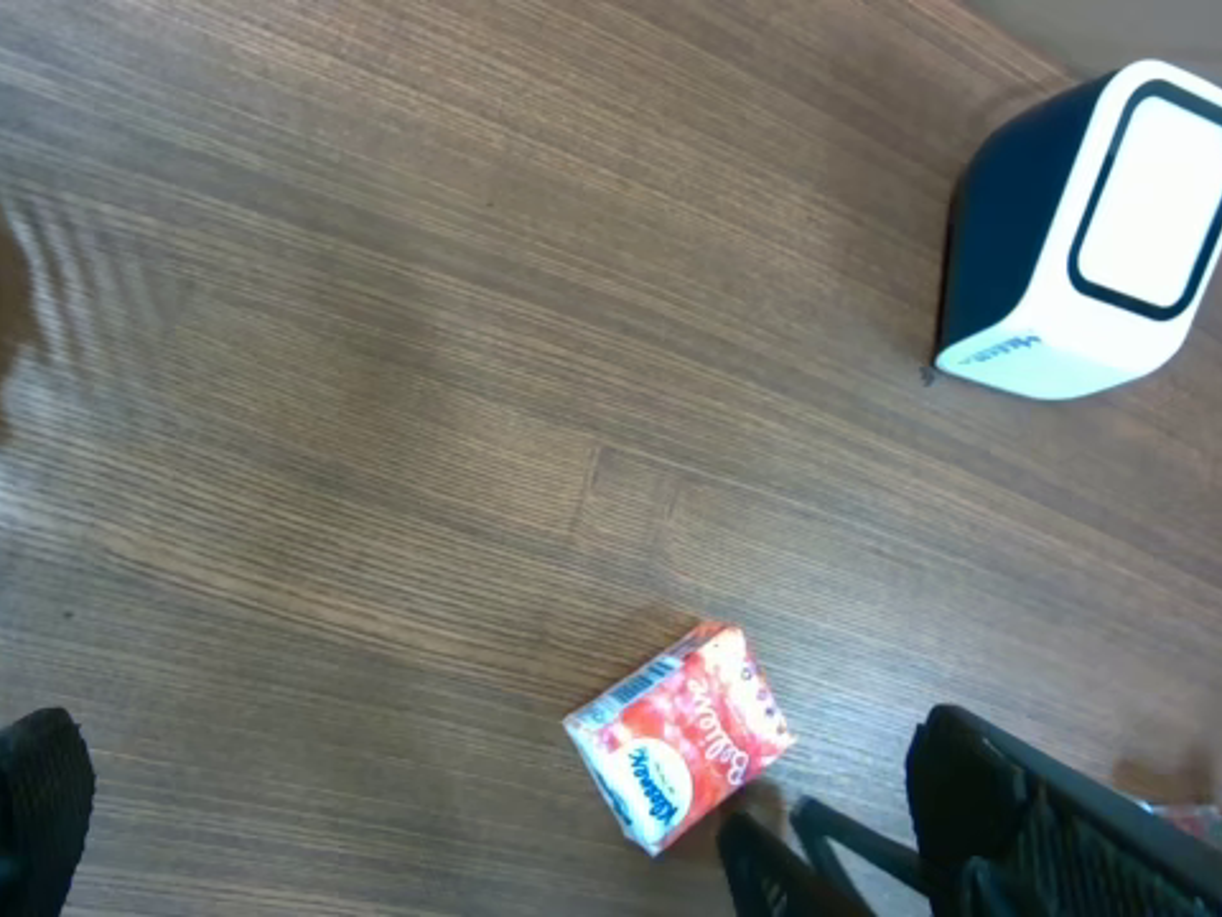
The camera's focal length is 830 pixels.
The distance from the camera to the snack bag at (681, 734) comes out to 31.1 cm.
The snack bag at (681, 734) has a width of 7.6 cm.
